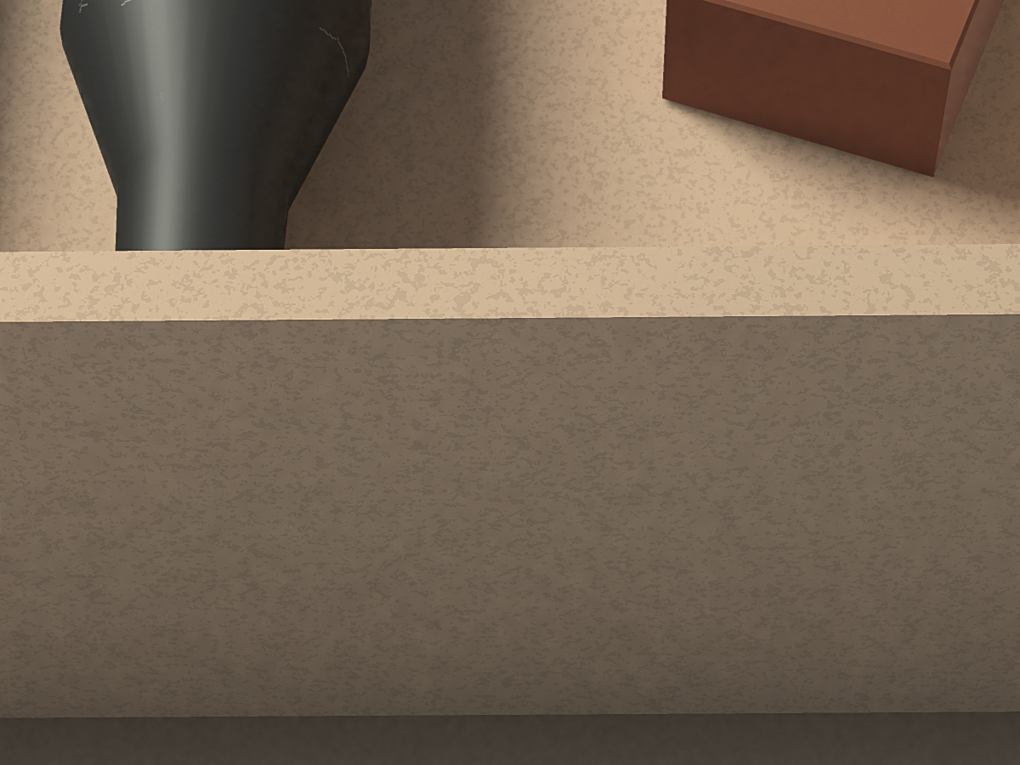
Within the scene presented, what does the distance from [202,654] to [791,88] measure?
6.66 inches

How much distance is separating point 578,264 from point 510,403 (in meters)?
0.03

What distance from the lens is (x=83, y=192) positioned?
23.26 inches

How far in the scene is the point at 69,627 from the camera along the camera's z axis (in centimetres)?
50.0

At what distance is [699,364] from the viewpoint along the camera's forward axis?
17.20 inches

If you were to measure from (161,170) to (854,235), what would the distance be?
0.456 ft

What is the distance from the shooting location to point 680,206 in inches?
23.11

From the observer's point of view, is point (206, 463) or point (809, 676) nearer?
point (206, 463)

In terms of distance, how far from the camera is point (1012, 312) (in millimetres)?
427

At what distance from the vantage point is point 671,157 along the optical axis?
594 mm

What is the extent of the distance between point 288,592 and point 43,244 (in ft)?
0.41

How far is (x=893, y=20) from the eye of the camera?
56.9cm

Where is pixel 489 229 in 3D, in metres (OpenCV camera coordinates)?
(-0.004, -0.030, 0.584)

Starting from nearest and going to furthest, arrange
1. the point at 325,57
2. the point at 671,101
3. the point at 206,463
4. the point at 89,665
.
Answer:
the point at 206,463, the point at 89,665, the point at 325,57, the point at 671,101

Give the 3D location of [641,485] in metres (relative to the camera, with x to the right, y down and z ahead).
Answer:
(0.021, 0.016, 0.464)

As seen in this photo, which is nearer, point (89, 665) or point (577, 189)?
point (89, 665)

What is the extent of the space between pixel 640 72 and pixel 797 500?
6.42 inches

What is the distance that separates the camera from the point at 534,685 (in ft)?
1.70

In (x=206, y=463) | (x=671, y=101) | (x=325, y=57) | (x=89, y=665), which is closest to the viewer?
(x=206, y=463)

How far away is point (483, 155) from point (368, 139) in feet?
0.08

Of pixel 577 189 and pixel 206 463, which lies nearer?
pixel 206 463

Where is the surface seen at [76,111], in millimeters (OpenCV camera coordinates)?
(-89, -55, 603)

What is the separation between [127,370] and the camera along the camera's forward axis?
43.8 cm
